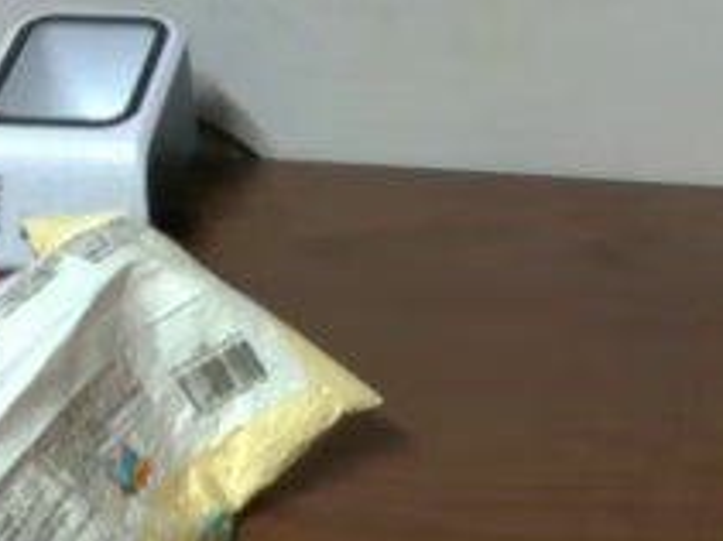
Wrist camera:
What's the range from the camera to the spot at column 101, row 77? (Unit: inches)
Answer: About 21.2 in from the camera.
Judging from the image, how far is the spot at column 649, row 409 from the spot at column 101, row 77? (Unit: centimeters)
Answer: Roughly 29.4 cm in a straight line.
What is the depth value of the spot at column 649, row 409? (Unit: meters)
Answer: Looks like 0.411 m.
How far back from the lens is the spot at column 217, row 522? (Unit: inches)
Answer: About 13.7 in.
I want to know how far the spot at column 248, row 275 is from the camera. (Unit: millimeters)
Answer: Looks like 523 mm.
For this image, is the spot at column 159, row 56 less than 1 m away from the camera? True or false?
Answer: True.
